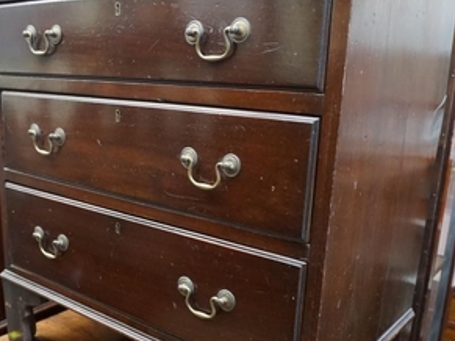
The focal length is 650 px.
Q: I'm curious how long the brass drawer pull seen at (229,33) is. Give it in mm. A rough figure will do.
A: 85
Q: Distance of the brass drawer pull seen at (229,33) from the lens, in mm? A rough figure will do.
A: 880
